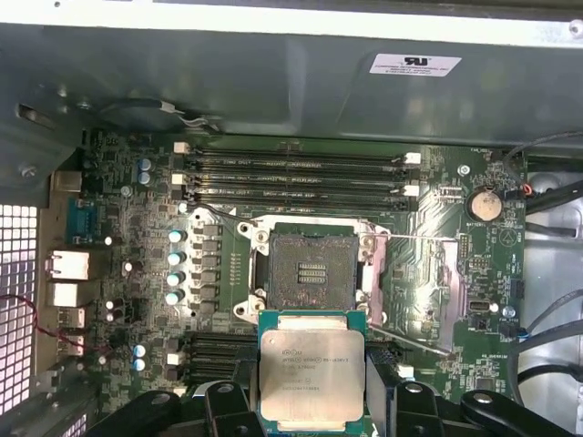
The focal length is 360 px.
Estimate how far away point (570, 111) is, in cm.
17.2
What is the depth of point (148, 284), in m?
0.247
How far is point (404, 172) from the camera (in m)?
0.234
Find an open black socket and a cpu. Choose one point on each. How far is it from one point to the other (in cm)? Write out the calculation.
Open black socket: at (311, 271), depth ≈ 24.3 cm
Cpu: at (311, 369), depth ≈ 14.4 cm
Offset in the image plane ≈ 2.6 cm
Depth offset = 24.3 - 14.4 = 9.9 cm
Total distance = sqrt(offset in the image plane^2 + depth offset^2) = sqrt(2.6^2 + 9.9^2) = 10.2 cm
